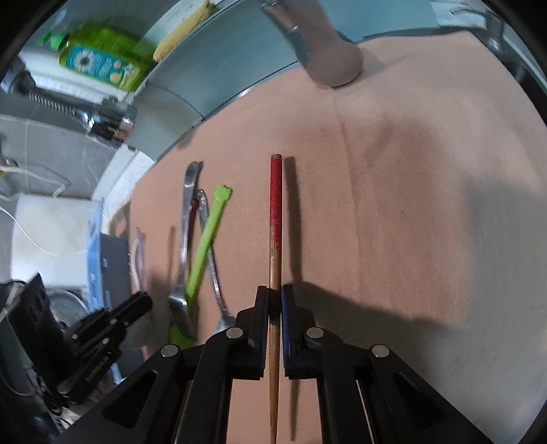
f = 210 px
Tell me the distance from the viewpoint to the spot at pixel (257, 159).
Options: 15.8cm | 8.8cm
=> 15.8cm
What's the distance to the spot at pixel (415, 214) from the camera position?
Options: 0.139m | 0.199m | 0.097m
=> 0.097m
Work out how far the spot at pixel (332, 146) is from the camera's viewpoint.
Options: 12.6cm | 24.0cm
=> 12.6cm
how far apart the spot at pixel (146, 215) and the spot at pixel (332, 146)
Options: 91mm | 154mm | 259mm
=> 259mm
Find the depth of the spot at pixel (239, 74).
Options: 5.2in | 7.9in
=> 7.9in
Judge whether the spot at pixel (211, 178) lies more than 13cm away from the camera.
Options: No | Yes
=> Yes
